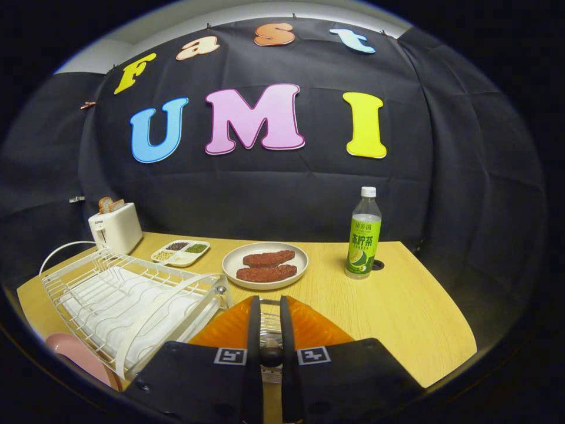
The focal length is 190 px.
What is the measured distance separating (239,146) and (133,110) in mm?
622

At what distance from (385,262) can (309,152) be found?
1.468 ft

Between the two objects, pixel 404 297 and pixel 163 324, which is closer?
pixel 163 324

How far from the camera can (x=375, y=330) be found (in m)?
0.209

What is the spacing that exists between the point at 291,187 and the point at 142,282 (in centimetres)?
54.2

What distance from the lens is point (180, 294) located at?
12.24 inches

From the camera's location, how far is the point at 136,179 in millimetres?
653

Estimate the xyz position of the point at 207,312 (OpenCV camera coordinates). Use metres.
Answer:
(-0.122, 0.189, 0.259)

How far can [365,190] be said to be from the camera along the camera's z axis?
1.090ft

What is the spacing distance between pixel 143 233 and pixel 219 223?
1.262 ft

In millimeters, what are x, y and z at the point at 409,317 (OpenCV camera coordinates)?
(213, 194, 216)

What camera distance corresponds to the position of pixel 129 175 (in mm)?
649

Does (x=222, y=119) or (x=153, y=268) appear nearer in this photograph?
(x=153, y=268)

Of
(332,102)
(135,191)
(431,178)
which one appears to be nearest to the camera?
(332,102)

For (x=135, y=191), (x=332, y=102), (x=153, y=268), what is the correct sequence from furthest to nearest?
(x=135, y=191) → (x=332, y=102) → (x=153, y=268)

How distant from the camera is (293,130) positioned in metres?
0.592

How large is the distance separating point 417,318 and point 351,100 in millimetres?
749

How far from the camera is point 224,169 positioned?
2.072ft

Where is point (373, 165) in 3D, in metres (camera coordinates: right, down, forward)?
(0.323, -0.189, 0.612)

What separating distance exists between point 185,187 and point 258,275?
49.4 cm

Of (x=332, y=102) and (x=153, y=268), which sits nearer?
(x=153, y=268)

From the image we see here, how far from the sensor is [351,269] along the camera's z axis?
1.200 feet

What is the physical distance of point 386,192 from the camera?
0.634 meters
